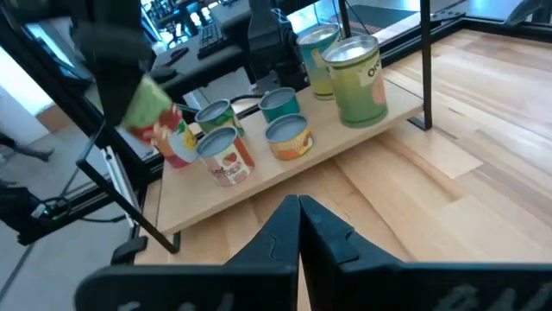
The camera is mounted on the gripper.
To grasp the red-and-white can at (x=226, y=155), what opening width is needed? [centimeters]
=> 5.6 centimeters
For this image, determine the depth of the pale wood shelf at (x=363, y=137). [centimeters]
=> 37.7 centimeters
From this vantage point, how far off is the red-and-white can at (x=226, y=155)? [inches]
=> 14.4 inches
